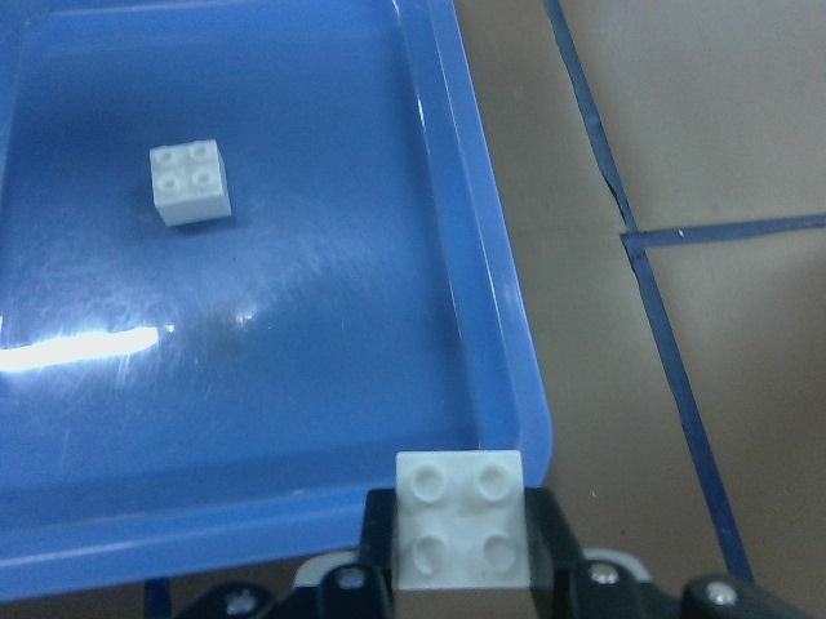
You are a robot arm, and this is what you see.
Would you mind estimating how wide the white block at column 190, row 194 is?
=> Probably around 1.3 inches.
